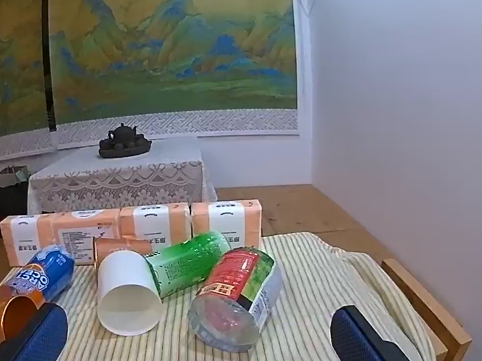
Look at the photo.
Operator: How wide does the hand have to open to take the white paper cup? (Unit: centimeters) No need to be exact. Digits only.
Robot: 7
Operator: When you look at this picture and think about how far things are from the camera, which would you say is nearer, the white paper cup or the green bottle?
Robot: white paper cup
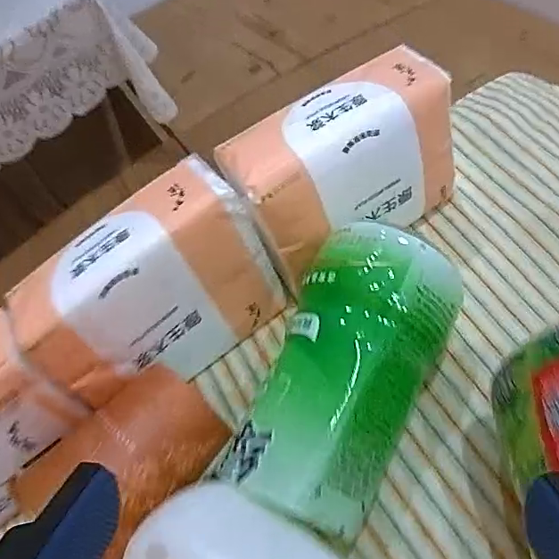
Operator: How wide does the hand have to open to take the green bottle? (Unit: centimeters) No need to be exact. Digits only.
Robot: 5
